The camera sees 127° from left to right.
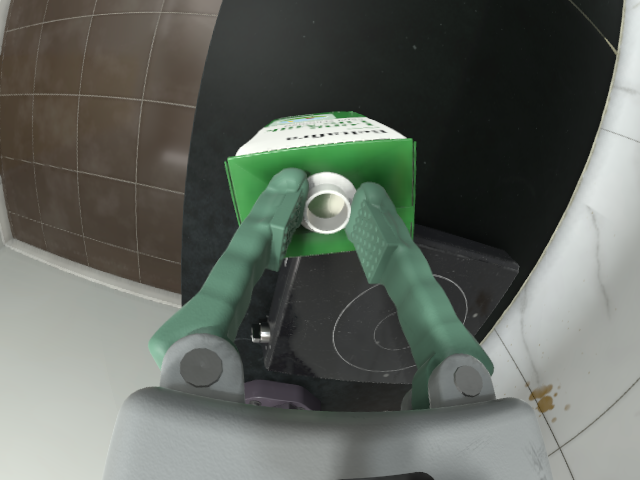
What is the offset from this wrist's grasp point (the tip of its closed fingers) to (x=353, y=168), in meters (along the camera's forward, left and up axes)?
(-0.002, -0.012, 0.016)

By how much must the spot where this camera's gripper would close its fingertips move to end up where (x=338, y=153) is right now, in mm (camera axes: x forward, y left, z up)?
(-6, -5, 22)

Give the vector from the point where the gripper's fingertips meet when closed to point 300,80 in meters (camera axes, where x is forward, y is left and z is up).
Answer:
(0.155, 0.026, 0.162)

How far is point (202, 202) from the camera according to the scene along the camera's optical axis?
14.01 inches

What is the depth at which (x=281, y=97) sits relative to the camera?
29.9cm

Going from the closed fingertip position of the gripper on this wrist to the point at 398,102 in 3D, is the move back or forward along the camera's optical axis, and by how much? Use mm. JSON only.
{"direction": "forward", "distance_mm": 171}

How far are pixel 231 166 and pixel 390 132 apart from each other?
8.3 centimetres

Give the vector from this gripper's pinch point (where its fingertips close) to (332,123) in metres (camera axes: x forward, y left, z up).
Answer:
(0.055, -0.005, 0.064)

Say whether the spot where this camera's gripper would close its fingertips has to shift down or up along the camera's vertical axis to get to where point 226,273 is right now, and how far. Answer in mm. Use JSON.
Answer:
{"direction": "down", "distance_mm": 27}

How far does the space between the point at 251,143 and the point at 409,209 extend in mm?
93

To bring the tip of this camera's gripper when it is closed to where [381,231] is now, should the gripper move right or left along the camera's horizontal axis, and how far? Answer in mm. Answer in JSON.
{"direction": "right", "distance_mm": 19}

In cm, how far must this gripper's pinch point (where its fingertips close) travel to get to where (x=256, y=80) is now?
23.5

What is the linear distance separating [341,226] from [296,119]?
0.505 feet

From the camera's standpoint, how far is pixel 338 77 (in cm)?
29.0

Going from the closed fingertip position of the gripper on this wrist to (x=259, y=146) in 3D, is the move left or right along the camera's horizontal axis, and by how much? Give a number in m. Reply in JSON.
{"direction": "left", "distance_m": 0.034}

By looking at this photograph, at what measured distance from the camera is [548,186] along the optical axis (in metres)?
0.362

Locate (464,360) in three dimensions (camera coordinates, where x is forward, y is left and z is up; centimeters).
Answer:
(6.6, -3.9, -3.2)

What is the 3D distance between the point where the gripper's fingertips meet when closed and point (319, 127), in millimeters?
67

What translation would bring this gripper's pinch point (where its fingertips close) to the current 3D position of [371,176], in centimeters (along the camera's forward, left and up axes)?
(0.0, -2.1, 1.3)

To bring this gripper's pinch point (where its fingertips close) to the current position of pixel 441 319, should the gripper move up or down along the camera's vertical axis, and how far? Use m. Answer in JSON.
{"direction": "down", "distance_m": 0.041}
